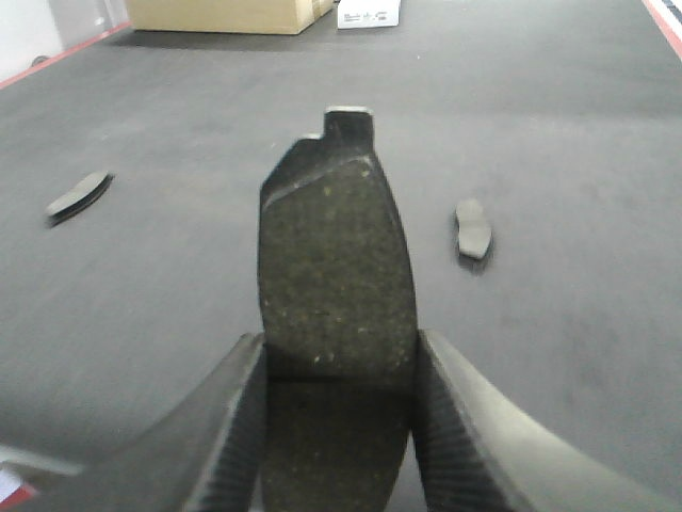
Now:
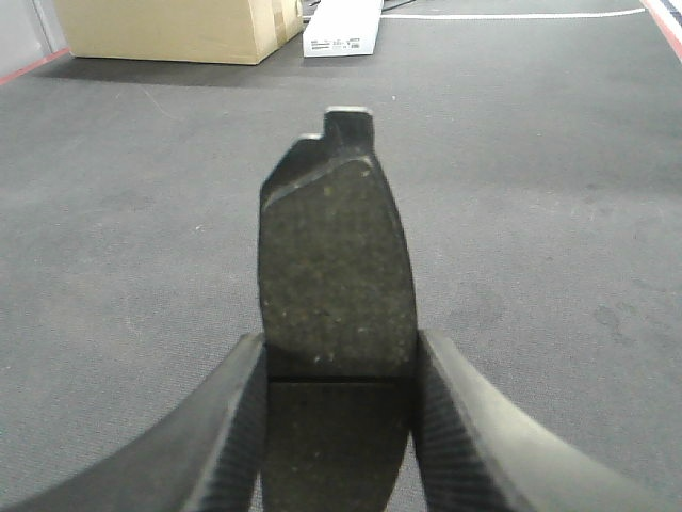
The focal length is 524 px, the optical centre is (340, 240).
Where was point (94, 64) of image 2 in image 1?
[153, 36]
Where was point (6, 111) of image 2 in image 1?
[88, 70]
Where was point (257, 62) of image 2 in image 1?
[297, 32]
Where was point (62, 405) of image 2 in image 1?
[200, 243]
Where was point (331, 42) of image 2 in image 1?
[362, 15]
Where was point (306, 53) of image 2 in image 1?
[339, 25]
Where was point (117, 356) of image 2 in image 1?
[232, 217]
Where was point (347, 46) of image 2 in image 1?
[376, 18]
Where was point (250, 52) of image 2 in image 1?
[292, 24]
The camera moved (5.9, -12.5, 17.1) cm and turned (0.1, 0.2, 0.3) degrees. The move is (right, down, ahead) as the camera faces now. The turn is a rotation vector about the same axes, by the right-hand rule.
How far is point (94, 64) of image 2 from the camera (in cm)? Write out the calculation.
Same point in image 1: (153, 36)
Lens distortion: small
Corrected for the turn = (153, 36) rotated by (-0.1, -0.2, -0.3) degrees = (150, 38)
Shift in x = 150 - 94 = 56 px
Pixels from centre = 150 - 340 = -190 px
Depth = (focal length * move right - pixels from centre * move ahead) / shift = (524 * 5.9 - (-190) * 17.1) / 56 = (3091.6 - (-3249)) / 56 = 6340.6 / 56 = 113.2 cm
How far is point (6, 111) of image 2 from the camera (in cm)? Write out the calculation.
Same point in image 1: (88, 70)
Lens distortion: small
Corrected for the turn = (88, 70) rotated by (-0.1, -0.2, -0.3) degrees = (85, 72)
Shift in x = 85 - 6 = 79 px
Pixels from centre = 85 - 340 = -255 px
Depth = (focal length * move right - pixels from centre * move ahead) / shift = (524 * 5.9 - (-255) * 17.1) / 79 = (3091.6 - (-4360.5)) / 79 = 7452.1 / 79 = 94.3 cm
